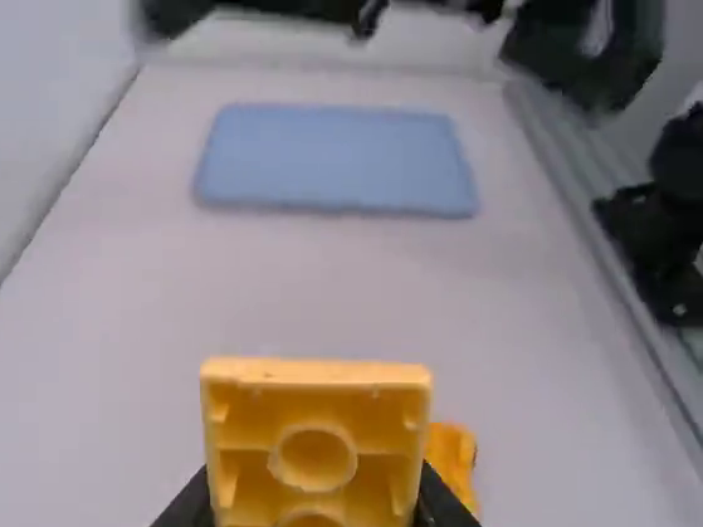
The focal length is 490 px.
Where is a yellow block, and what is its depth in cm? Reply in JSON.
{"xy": [316, 443], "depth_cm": 7.3}
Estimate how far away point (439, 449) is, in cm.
38.9
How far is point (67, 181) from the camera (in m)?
0.65
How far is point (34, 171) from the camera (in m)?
0.59
